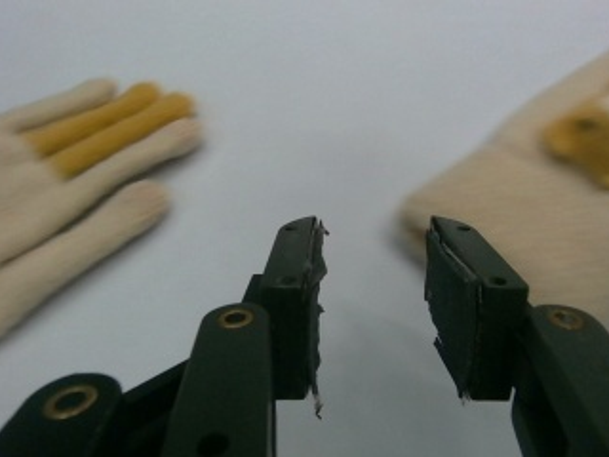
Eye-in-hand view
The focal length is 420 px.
Out of pixel 550,433 and pixel 476,431, closest to the camera is pixel 550,433.
From the lens, pixel 198,82 is about 0.23 m away.
The photo places pixel 583,23 at a depth of 0.22 m.
Seen from the camera, pixel 366,275 lies at a depth of 0.15 m.
The photo places pixel 124,170 at a depth of 0.18 m.
Along the camera's viewing axis, pixel 581,351 is 0.06 m out.
